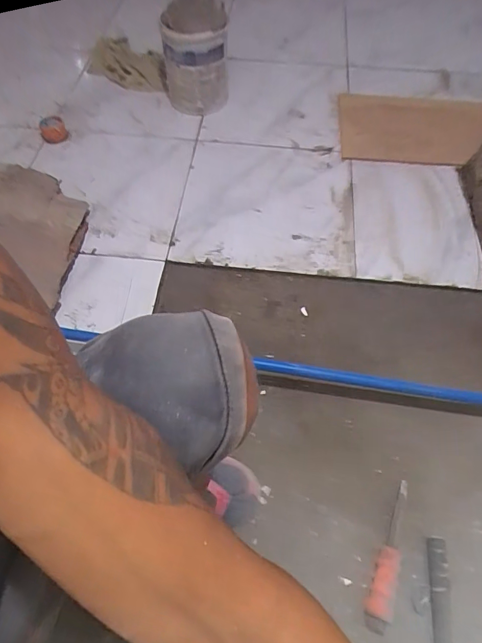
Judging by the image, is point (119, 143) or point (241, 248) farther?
point (119, 143)

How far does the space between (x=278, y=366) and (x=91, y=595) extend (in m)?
0.540

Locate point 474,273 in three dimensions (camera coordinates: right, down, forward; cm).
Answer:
(47.7, -9.8, 83.9)

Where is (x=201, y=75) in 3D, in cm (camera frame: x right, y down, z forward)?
(-10.0, -63.1, 103.5)

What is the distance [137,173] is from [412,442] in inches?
34.10

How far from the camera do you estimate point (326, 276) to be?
33.45 inches

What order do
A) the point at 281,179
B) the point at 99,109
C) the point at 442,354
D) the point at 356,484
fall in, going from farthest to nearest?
the point at 99,109 → the point at 281,179 → the point at 442,354 → the point at 356,484

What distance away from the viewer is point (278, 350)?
786 millimetres

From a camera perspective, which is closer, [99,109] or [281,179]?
[281,179]

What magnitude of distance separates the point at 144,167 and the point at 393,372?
759 millimetres

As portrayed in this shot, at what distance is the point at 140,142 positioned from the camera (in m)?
1.055

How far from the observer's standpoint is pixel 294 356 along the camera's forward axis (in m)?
0.778

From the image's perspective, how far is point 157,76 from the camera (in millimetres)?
1170

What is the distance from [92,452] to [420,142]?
1.165m

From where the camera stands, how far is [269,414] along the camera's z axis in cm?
71.1

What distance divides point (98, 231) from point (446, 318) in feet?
2.447

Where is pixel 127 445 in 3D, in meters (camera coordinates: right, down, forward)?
(-0.054, 0.059, 0.196)

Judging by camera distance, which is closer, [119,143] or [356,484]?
[356,484]

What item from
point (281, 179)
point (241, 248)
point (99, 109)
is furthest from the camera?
point (99, 109)

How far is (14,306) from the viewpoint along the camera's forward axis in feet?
0.573

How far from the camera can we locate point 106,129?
1103 mm

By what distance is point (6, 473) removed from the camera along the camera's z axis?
0.164 meters

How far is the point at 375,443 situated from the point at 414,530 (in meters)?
0.132
